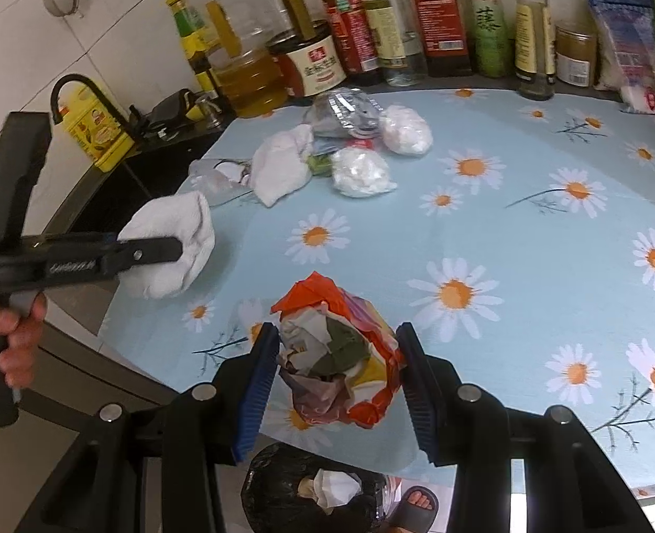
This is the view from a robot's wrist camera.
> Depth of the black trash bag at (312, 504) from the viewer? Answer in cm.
About 50.0 centimetres
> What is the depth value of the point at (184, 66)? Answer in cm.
About 55.7 centimetres
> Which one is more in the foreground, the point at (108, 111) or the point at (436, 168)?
The point at (436, 168)
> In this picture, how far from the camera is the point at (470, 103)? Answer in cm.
About 33.2 centimetres
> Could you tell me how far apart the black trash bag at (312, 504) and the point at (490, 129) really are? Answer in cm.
About 67.6 centimetres
